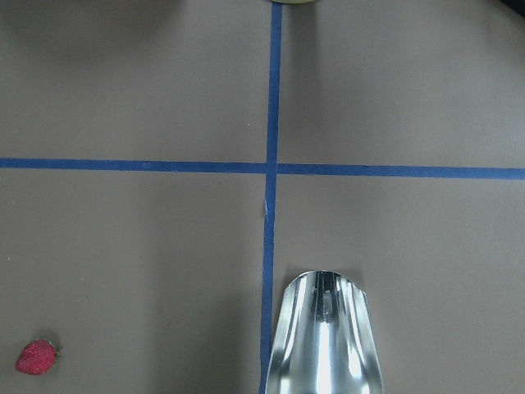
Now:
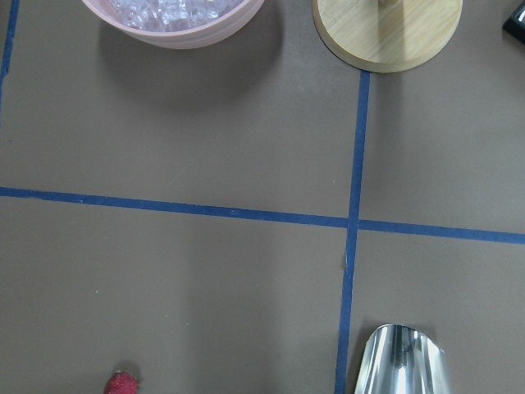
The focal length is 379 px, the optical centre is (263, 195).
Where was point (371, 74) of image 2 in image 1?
[283, 6]
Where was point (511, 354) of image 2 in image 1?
[441, 293]
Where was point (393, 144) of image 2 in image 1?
[310, 81]
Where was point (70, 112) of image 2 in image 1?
out of view
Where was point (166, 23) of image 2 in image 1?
out of view
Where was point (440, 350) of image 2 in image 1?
[364, 295]
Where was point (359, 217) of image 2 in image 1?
[278, 161]
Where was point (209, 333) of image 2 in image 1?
[128, 294]
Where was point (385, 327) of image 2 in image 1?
[305, 274]
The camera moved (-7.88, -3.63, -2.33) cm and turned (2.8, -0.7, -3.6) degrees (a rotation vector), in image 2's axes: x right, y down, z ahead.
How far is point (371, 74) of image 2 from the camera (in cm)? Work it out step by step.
Match in image 1: (283, 6)
Lens distortion: small
Corrected for the turn = (283, 6) rotated by (-2.8, 0.7, 3.6) degrees = (298, 30)
Disparity in x = 298 - 371 = -73 px
Pixels from centre = 298 - 263 = 35 px
Depth = (focal length * move right - pixels from centre * move ahead) / disparity = (379 * (-7.88) - 35 * (-2.33)) / (-73) = (-2986.52 - (-81.55)) / (-73) = -2904.97 / (-73) = 39.8 cm
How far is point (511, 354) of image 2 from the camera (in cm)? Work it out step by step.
Match in image 1: (441, 293)
Lens distortion: small
Corrected for the turn = (441, 293) rotated by (-2.8, 0.7, 3.6) degrees = (442, 325)
Disparity in x = 442 - 511 = -69 px
Pixels from centre = 442 - 263 = 179 px
Depth = (focal length * move right - pixels from centre * move ahead) / disparity = (379 * (-7.88) - 179 * (-2.33)) / (-69) = (-2986.52 - (-417.07)) / (-69) = -2569.45 / (-69) = 37.2 cm
